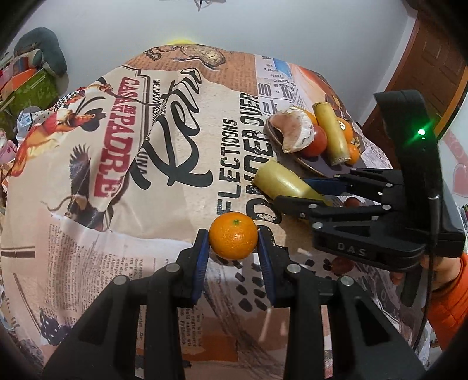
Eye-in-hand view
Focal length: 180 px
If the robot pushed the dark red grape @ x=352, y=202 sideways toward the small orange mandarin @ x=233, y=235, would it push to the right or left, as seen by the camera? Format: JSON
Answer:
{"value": "left"}
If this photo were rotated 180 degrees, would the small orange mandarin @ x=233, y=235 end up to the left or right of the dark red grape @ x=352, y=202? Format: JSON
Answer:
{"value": "right"}
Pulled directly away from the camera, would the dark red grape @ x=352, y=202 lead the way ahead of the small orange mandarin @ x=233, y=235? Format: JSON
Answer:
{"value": "yes"}
